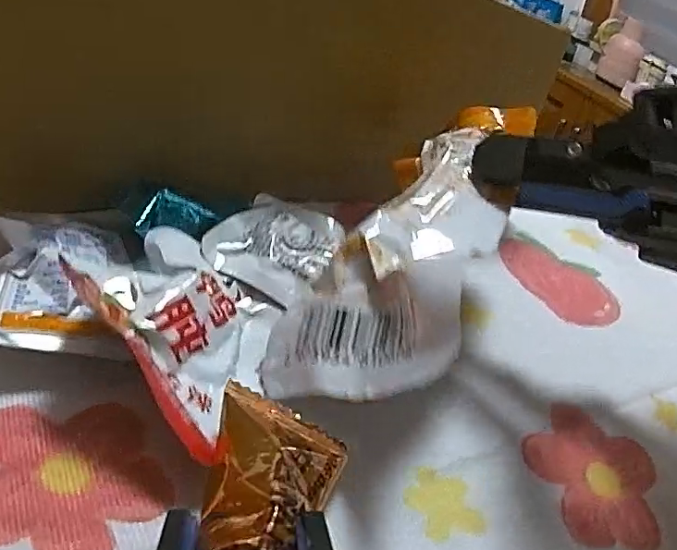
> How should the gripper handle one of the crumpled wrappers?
Pinch it lightly by a raised fold and lift it slowly so it doesn't tear or slip.
> depth from camera for the box wall located at (x=237, y=76)
~0.221 m
> How far away from the viewer does the teal foil sweet located at (x=168, y=209) sit?
~0.209 m
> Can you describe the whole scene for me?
Several crumpled wrappers and shiny packets lie on a white cloth patterned with flowers and fruit. A plain brown panel stands behind them, and a black mechanical part reaches in from the right. Some household items are visible in the background at the upper right.
> How far is the point located at (x=181, y=334) from where the picture was taken?
~0.157 m
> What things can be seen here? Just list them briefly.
Crumpled wrappers, foil packets, brown panel, patterned cloth, black mechanical part
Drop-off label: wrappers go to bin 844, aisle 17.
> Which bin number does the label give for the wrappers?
The label says the wrappers go to bin 844.
